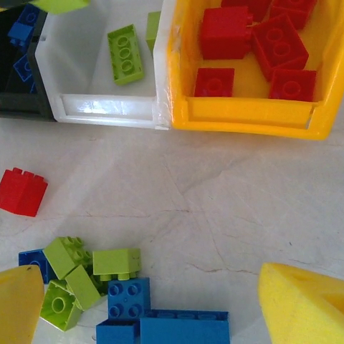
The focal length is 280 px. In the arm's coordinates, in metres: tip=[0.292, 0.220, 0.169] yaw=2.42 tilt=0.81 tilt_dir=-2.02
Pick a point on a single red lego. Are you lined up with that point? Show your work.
Single red lego: pixel (20, 191)
Where the gripper would land if lowered straight down: (200, 268)
Error right in the picture ≈ -0.165 m
Error up in the picture ≈ 0.073 m
Picture right, in the arm's axes = (cos(yaw), sin(yaw)) = (cos(2.42), sin(2.42)) = (-0.751, 0.661)
Picture up, in the arm's axes = (-sin(yaw), cos(yaw)) = (-0.661, -0.751)
Move = error right × picture right + error up × picture up = -0.165 × (-0.751, 0.661) + 0.073 × (-0.661, -0.751) = (0.076, -0.164) m
New position = tip + move = (0.292, 0.220) + (0.076, -0.164) = (0.368, 0.056) m
Distance to move = √(0.076² + (-0.164)²) = 0.181 m
Lined up (within 0.02 m)? 0.181 ≥ 0.02, so no
